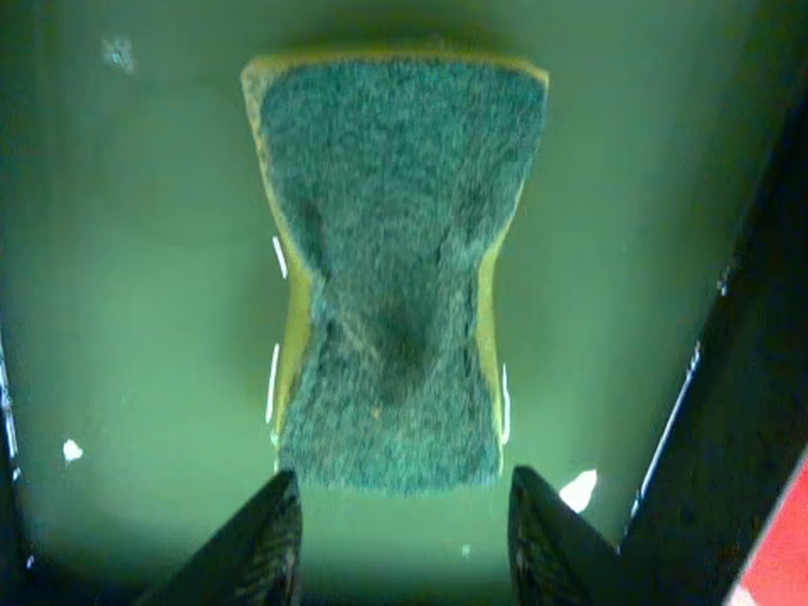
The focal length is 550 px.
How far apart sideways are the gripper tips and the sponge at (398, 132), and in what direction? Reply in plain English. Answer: Something like 0.1 cm to the left.
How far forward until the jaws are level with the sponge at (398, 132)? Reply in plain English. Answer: 2.6 cm or so.
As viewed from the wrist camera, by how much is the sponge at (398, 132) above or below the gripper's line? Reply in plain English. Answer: Approximately 5.7 cm up.
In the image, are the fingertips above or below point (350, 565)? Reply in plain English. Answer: The fingertips appear above point (350, 565) in the image.
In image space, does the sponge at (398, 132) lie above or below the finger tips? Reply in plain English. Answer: The sponge at (398, 132) appears above the finger tips in the 2D image.
